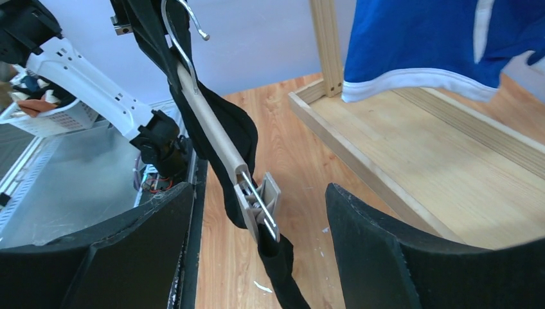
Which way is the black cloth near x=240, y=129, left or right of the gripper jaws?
left
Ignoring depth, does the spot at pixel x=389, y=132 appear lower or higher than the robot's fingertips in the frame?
Higher.
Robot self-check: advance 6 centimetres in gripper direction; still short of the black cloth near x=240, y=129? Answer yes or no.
Yes.
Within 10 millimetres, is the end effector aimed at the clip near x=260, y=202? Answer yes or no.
No.
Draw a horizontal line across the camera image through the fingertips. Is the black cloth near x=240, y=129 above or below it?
Above.
